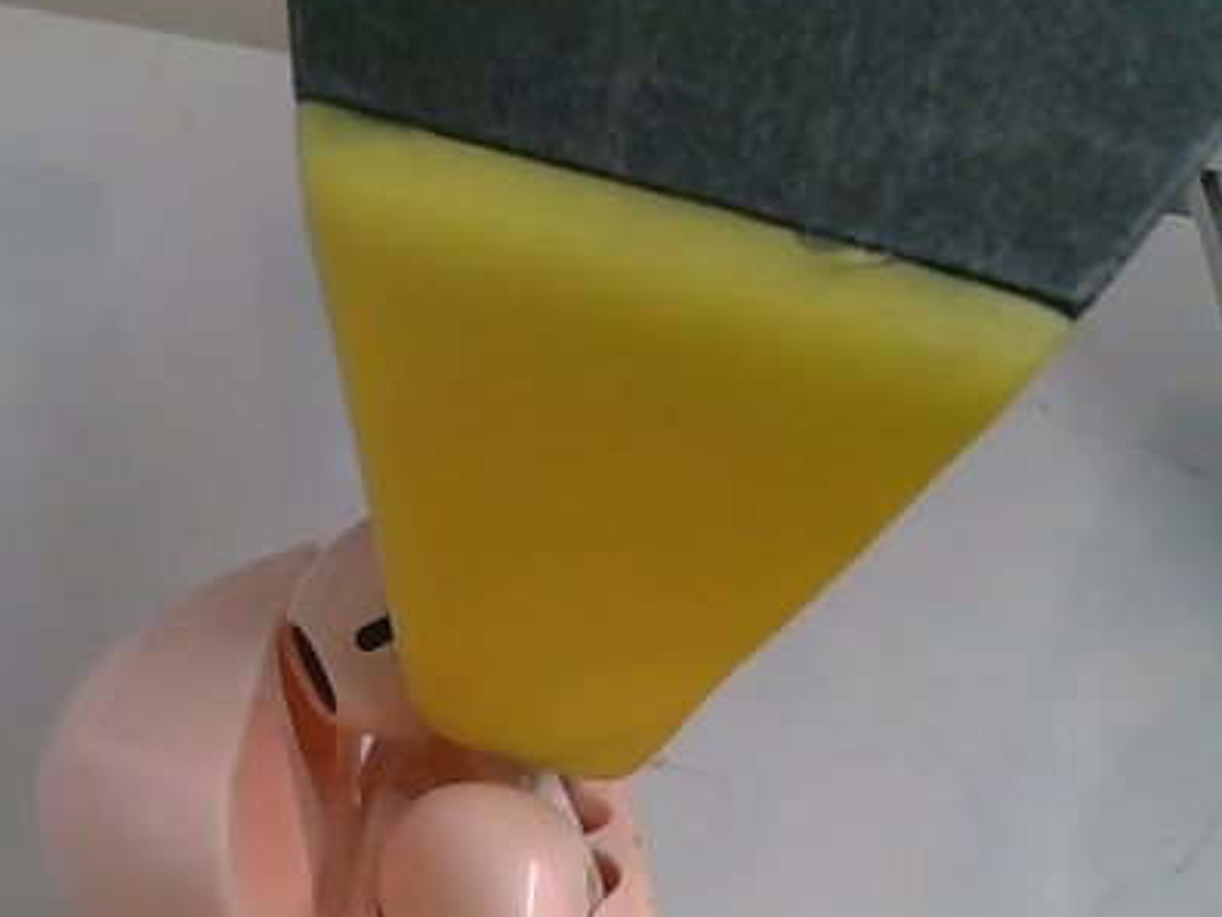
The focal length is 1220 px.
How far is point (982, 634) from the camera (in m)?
0.328
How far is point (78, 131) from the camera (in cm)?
53.5
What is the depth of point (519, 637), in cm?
6.7
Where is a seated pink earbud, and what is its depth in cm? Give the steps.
Location: (489, 887)
Edge pixels: (381, 910), (590, 910)
Span in the image = 590 - 381 = 209 px
True span: about 1.3 cm
Distance = focal length * true span / span in the image = 1220 * 1.3 / 209 = 7.6 cm
